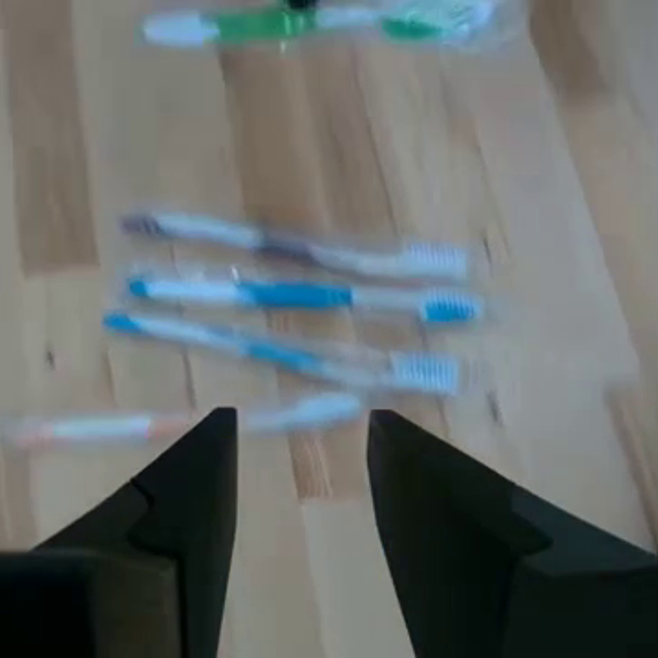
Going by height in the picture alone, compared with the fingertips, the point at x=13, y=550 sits lower.
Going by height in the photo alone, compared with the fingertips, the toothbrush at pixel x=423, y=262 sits higher.
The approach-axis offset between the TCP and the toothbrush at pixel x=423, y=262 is 21 centimeters.
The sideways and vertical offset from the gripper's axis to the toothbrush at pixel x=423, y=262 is 8 centimeters to the right and 2 centimeters down.
